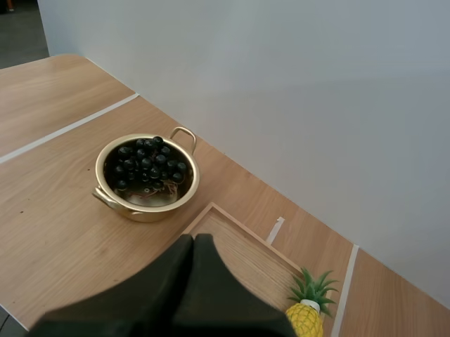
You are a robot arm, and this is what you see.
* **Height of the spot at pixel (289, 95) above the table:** 8.0 inches
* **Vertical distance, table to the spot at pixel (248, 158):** 1.1 inches
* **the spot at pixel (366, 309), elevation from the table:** 0.0 inches
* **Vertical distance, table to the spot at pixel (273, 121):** 5.5 inches
